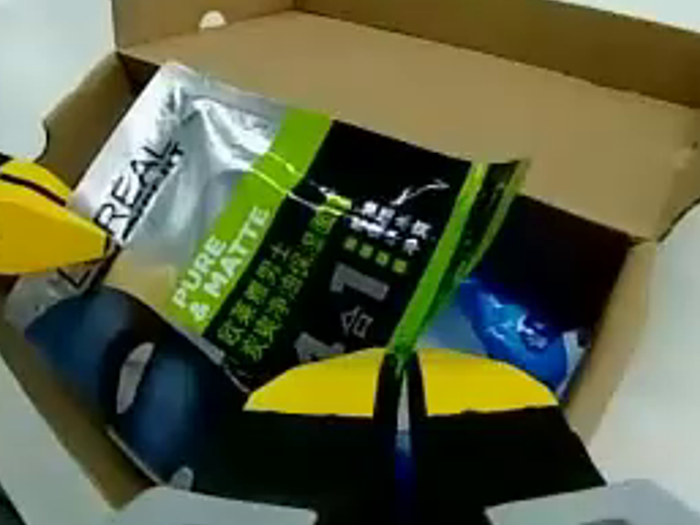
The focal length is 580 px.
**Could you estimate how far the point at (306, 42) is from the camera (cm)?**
31.9 cm

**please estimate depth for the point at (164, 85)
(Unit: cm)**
19.4 cm

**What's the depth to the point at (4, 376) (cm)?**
31.7 cm

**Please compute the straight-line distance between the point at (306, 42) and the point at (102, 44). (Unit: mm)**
289 mm

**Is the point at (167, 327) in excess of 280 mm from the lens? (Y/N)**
N

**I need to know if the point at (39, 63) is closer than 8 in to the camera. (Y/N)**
N

